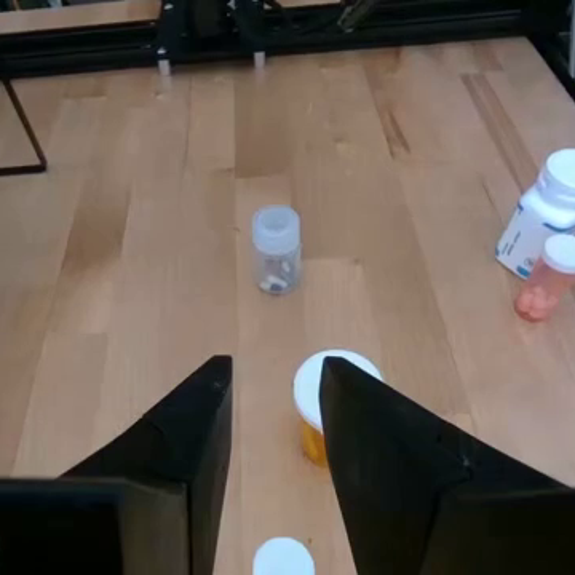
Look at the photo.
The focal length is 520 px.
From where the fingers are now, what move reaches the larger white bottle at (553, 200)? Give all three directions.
right: 0.192 m, up: 0.000 m, forward: 0.228 m
